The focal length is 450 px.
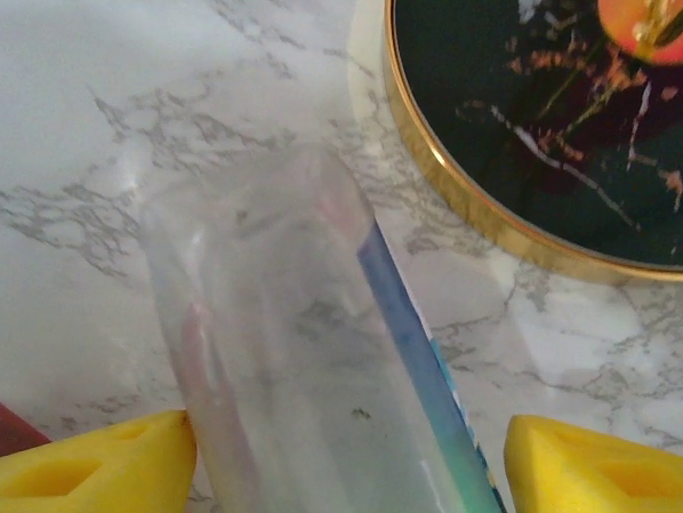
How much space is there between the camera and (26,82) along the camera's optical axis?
15.7 cm

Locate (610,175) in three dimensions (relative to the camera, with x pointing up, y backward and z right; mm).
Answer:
(22, -119, 72)

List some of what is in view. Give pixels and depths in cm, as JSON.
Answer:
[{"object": "blue label", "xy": [408, 330], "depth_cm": 13.7}]

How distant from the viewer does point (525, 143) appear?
0.121 meters

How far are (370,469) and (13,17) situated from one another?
19.5 cm

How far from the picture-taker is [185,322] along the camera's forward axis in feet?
0.465

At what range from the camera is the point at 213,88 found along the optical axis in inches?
5.99

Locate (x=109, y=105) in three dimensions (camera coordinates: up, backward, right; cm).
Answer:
(5.1, -15.3, -7.9)

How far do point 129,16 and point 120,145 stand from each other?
0.048 m

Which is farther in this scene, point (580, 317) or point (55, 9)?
point (55, 9)

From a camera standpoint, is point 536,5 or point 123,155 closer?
point 536,5

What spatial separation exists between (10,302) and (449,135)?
145 millimetres

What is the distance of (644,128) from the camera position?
120 mm

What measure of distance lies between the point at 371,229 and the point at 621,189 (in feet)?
0.231

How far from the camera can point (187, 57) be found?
15.5 cm

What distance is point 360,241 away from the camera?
0.472 feet

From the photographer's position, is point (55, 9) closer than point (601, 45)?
No

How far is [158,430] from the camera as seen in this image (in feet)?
0.264
